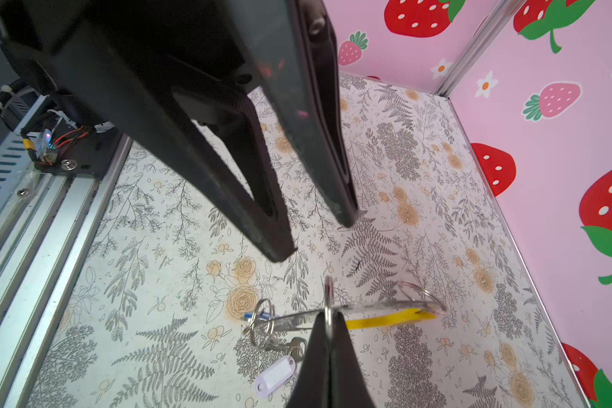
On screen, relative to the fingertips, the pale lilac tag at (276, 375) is lower.
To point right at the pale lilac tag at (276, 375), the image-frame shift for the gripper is down.
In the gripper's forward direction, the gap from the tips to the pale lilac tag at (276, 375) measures 3.7 inches.
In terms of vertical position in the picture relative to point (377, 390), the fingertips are further up.
